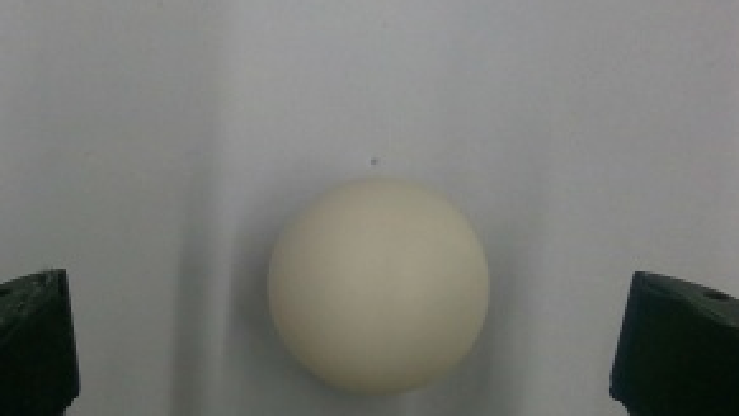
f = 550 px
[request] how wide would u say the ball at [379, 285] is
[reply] 3.8cm
